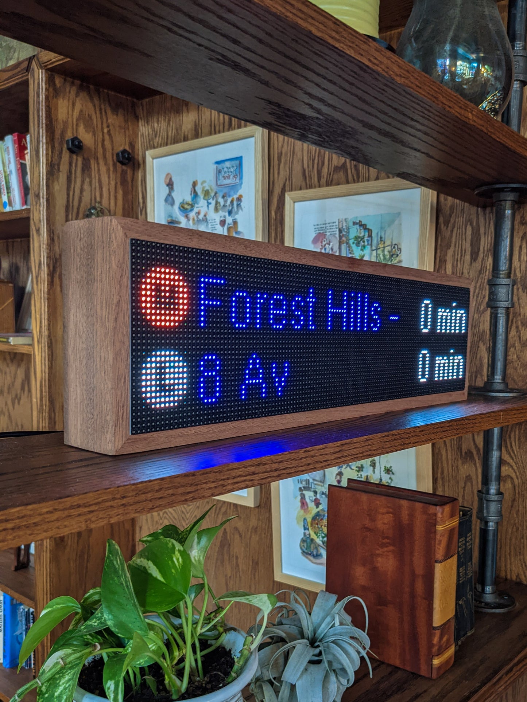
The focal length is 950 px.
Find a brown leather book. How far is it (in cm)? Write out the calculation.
Position in the image: (396, 570)
Endpoints: (368, 483), (431, 677)
Apparent span = sqrt((431 - 368)**2 + (677 - 483)**2) = 204 px
Actual span ~ 22.9 cm
Distance from the camera = focal length * actual span / apparent span = 950 * 22.9 / 204 = 106.6 cm
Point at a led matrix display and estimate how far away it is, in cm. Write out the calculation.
Position in the image: (282, 337)
Endpoints: (133, 337), (464, 340)
Apparent span = sqrt((464 - 133)**2 + (340 - 337)**2) = 331 px
Actual span ~ 30.5 cm
Distance from the camera = focal length * actual span / apparent span = 950 * 30.5 / 331 = 87.5 cm
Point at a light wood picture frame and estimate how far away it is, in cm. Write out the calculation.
Position in the image: (417, 262)
Endpoints: (322, 588), (372, 181)
Apparent span = sqrt((372 - 322)**2 + (588 - 181)**2) = 410 px
Actual span ~ 58.6 cm
Distance from the camera = focal length * actual span / apparent span = 950 * 58.6 / 410 = 135.8 cm
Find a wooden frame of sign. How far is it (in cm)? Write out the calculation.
Position in the image: (113, 335)
Endpoints: (65, 332), (467, 352)
Apparent span = sqrt((467 - 65)**2 + (352 - 332)**2) = 402 px
Actual span ~ 33.3 cm
Distance from the camera = focal length * actual span / apparent span = 950 * 33.3 / 402 = 78.7 cm
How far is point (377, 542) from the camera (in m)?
1.086
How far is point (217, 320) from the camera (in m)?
0.835
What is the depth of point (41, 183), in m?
1.576
